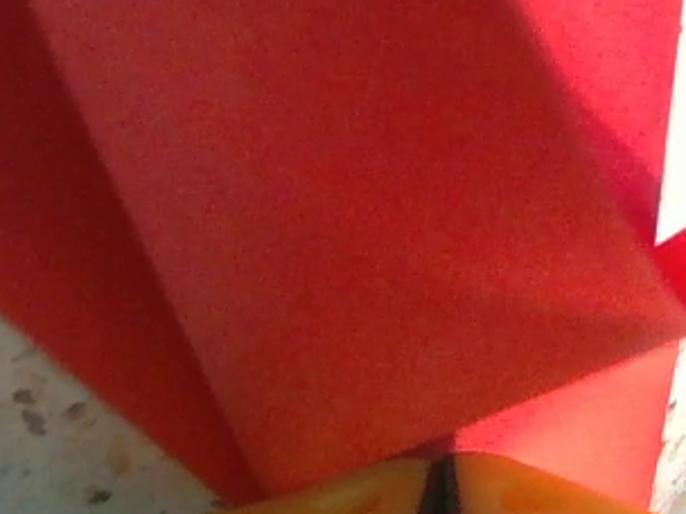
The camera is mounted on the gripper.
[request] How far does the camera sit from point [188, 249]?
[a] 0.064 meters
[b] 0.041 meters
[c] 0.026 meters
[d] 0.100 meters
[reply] [a]
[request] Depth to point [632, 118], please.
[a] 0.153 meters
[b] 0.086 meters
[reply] [b]
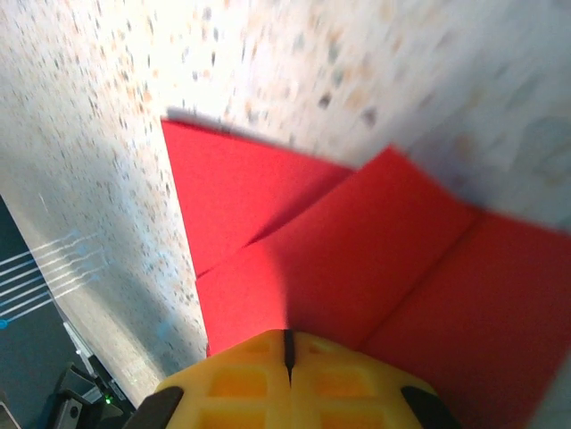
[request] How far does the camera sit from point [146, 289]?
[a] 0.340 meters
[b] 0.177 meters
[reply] [b]
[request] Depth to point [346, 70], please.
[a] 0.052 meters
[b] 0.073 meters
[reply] [a]
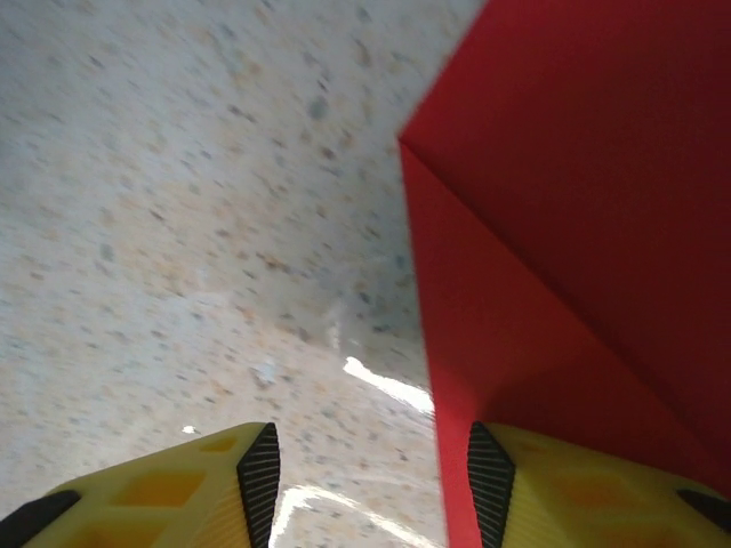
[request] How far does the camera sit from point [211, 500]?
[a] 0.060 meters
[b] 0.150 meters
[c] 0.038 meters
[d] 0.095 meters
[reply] [a]
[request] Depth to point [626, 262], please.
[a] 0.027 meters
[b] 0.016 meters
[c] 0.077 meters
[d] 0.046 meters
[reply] [c]
